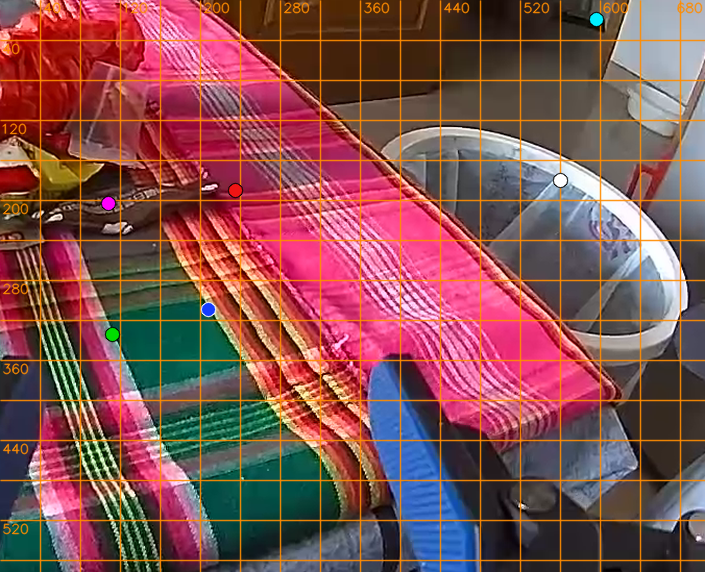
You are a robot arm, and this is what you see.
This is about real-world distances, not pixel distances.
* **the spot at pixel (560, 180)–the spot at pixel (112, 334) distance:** 41.7cm
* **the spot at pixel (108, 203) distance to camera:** 24.1cm
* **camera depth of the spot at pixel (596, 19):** 339.8cm
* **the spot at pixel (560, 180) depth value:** 51.5cm
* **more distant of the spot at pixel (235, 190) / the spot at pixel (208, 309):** the spot at pixel (235, 190)
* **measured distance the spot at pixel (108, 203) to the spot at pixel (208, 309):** 6.4cm
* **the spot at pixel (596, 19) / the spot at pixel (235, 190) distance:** 377.9cm
